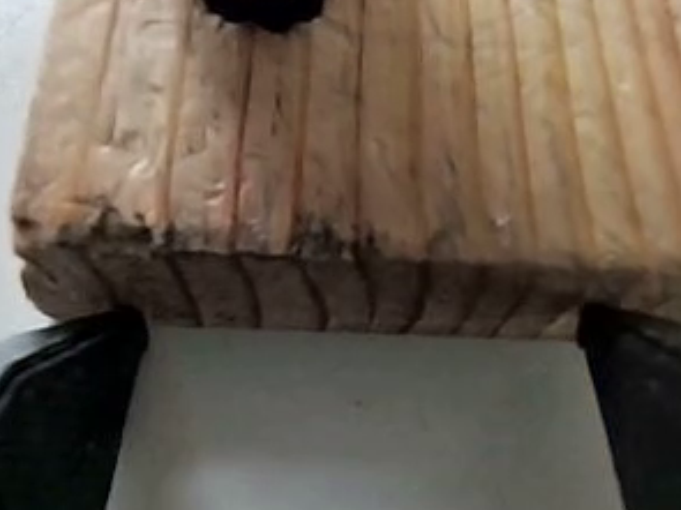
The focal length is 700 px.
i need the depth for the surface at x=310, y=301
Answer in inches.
Maybe 3.6in.
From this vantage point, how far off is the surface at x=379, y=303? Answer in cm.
The surface at x=379, y=303 sits about 9.1cm away.
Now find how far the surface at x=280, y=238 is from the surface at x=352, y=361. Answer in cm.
Close to 2.9cm.
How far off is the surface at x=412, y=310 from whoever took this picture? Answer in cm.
Depth: 9.4cm.
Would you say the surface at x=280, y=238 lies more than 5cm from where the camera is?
Yes.
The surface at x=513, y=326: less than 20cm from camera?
Yes.
